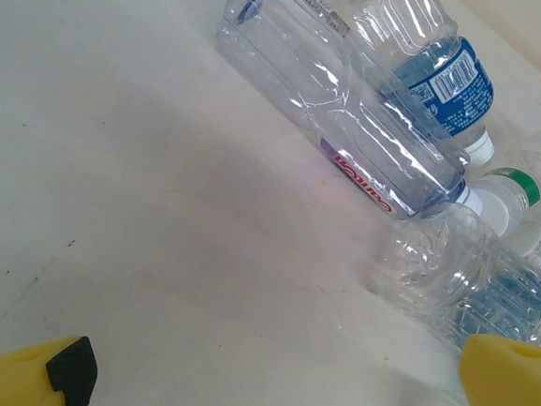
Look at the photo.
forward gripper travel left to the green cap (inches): 6.0
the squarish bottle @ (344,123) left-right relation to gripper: right
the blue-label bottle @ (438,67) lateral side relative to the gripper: right
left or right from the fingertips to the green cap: right
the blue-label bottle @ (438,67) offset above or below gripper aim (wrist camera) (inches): 2.2 up
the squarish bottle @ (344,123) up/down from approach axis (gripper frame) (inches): 1.2 up
